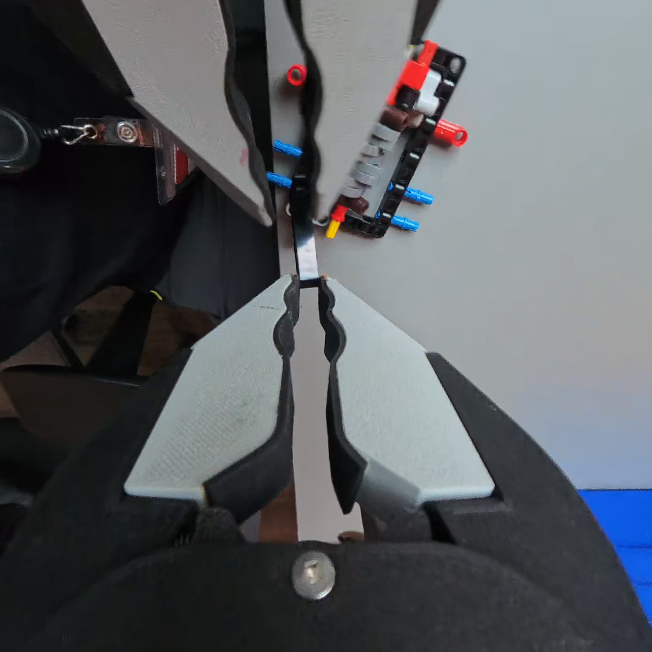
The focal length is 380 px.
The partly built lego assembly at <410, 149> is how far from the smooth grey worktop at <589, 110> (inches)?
3.2 inches.
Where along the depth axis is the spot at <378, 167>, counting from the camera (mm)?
167 millimetres.
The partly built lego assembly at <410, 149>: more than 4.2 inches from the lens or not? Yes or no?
Yes.
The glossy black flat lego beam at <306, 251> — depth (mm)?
147 millimetres.
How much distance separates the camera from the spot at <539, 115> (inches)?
7.0 inches.
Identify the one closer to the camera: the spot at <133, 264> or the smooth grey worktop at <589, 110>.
The smooth grey worktop at <589, 110>.
